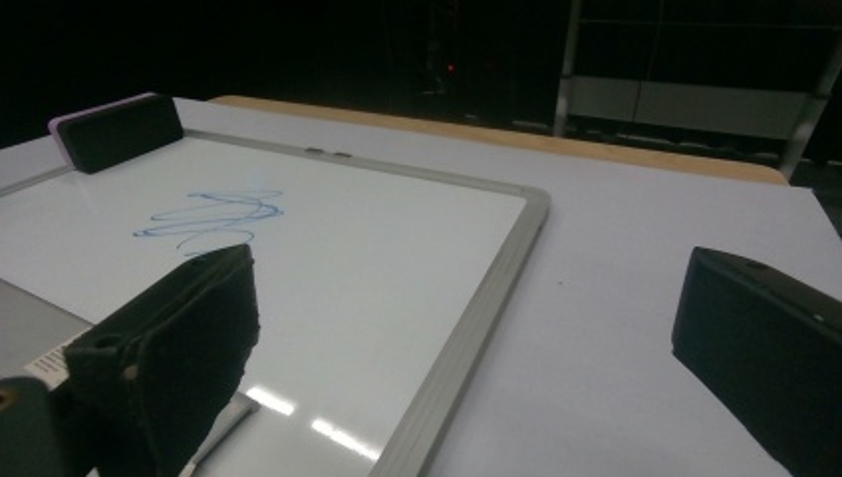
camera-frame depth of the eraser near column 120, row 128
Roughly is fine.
About 42 centimeters.
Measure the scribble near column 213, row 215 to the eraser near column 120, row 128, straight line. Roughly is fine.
The distance is about 18 centimeters.
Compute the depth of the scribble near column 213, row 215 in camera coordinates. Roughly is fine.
Looks like 33 centimeters.
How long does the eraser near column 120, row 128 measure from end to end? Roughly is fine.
Probably 11 centimeters.
